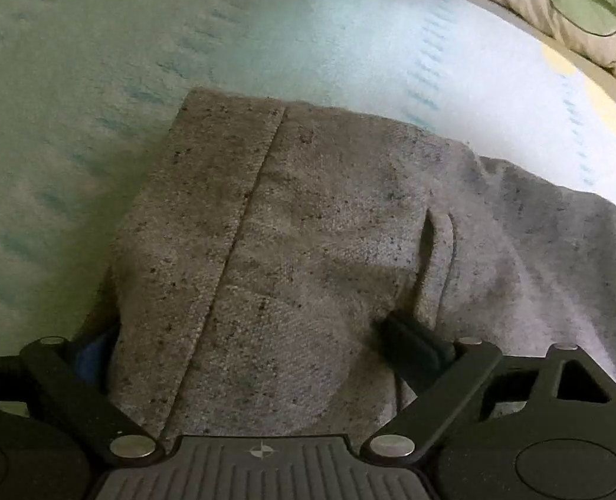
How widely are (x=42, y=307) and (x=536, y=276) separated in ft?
0.667

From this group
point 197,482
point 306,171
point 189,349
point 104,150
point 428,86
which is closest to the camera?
point 197,482

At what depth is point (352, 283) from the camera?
5.59 inches

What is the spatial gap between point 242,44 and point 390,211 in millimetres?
165

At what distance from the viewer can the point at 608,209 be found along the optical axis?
0.640 feet

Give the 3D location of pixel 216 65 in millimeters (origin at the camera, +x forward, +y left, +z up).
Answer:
(236, 51, 107)

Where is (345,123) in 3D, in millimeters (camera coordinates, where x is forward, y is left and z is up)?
(168, -15, 49)

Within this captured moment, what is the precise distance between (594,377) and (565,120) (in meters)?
0.347

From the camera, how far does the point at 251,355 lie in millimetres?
124

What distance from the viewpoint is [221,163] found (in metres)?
0.148

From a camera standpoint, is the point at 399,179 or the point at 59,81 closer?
the point at 399,179

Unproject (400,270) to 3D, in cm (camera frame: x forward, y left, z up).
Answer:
(14.8, -3.2, -0.7)

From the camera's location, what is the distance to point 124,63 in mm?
216

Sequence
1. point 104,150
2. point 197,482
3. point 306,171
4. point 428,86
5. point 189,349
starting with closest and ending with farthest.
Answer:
point 197,482, point 189,349, point 306,171, point 104,150, point 428,86

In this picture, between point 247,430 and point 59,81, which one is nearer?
point 247,430

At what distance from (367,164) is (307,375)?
81mm

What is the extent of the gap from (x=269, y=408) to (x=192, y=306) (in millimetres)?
37

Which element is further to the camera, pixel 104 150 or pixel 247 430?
pixel 104 150

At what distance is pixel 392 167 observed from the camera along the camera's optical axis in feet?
0.546

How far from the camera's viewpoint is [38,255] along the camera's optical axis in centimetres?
14.9

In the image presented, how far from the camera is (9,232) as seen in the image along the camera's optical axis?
5.86 inches

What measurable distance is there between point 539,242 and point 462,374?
0.126 m

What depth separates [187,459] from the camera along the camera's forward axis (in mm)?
61
